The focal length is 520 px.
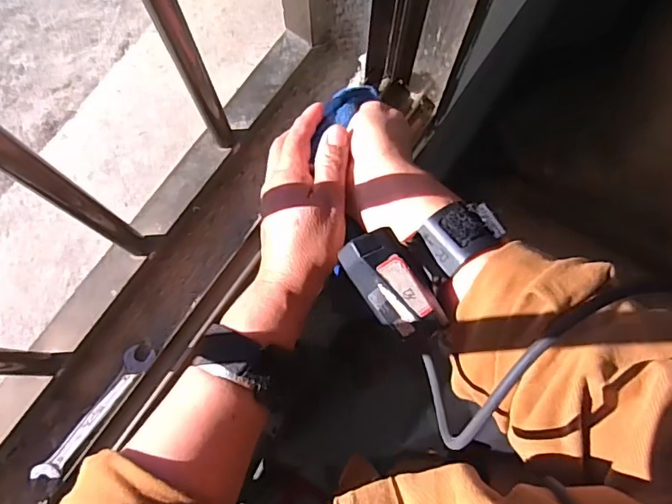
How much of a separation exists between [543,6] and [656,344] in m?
1.189

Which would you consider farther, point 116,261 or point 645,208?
point 645,208

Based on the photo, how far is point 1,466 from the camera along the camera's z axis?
1.391 feet

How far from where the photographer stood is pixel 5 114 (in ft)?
6.768

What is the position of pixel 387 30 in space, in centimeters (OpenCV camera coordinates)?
(4.1, -17.7, 41.4)

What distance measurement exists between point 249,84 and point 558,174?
1049 millimetres

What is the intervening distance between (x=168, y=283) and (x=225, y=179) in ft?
0.352

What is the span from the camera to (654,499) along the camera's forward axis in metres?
0.217

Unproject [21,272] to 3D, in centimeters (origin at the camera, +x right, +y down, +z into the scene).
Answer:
(-93.8, 6.2, 154.2)

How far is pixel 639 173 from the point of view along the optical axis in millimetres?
1191

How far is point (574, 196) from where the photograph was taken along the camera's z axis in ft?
4.248

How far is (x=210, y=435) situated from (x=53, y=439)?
8.80 inches

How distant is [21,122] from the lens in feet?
6.844

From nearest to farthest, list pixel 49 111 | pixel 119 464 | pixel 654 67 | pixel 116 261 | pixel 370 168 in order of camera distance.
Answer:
pixel 119 464 → pixel 370 168 → pixel 116 261 → pixel 654 67 → pixel 49 111

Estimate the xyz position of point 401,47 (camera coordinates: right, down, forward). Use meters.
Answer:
(0.054, -0.169, 0.429)

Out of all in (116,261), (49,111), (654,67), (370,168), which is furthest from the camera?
(49,111)

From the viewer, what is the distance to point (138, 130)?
1623mm

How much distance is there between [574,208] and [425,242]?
1131mm

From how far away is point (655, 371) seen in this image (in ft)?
0.766

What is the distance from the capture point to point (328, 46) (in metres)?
0.516

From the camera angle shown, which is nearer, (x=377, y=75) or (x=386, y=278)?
(x=386, y=278)

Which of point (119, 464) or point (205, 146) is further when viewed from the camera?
point (205, 146)

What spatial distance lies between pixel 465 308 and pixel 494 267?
28 mm
